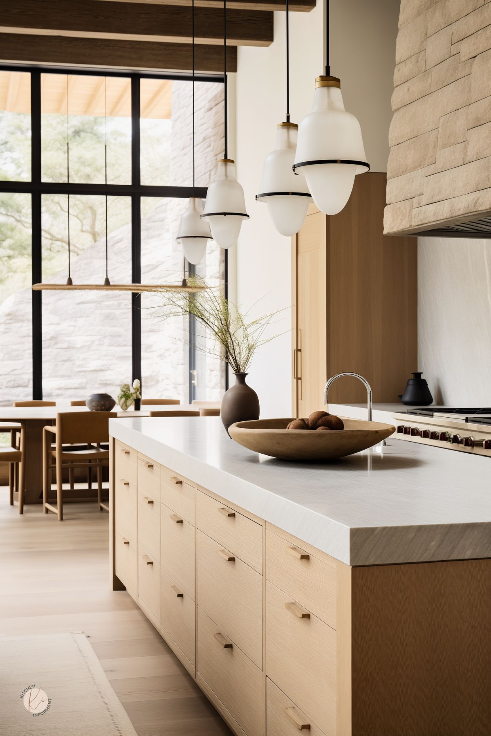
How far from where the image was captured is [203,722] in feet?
8.35

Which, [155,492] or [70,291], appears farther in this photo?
[70,291]

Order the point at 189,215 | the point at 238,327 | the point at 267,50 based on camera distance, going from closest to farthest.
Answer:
1. the point at 189,215
2. the point at 238,327
3. the point at 267,50

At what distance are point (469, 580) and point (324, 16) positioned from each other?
4566mm

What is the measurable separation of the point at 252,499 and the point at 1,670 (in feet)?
5.09

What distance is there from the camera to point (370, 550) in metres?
1.46

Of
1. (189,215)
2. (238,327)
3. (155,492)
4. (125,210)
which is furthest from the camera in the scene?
(125,210)

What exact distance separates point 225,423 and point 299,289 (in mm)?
2485

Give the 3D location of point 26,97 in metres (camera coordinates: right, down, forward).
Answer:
(-2.06, -2.55, 7.63)

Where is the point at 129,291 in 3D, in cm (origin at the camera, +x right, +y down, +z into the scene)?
(-110, -72, 766)

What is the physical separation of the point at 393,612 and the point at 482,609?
0.18 metres

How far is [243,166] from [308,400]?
287cm

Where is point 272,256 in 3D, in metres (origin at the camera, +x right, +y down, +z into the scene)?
(0.22, -0.90, 6.53)

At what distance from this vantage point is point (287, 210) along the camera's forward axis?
9.65 ft

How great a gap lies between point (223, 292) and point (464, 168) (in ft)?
15.7

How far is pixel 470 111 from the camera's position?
10.5ft

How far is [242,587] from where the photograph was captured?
213 cm

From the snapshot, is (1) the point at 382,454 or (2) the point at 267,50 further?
(2) the point at 267,50

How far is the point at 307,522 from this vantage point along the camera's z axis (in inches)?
64.6

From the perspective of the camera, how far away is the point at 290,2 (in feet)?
17.5

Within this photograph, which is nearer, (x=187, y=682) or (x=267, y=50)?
(x=187, y=682)

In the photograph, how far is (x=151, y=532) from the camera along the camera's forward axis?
327 cm

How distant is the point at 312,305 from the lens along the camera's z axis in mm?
5410
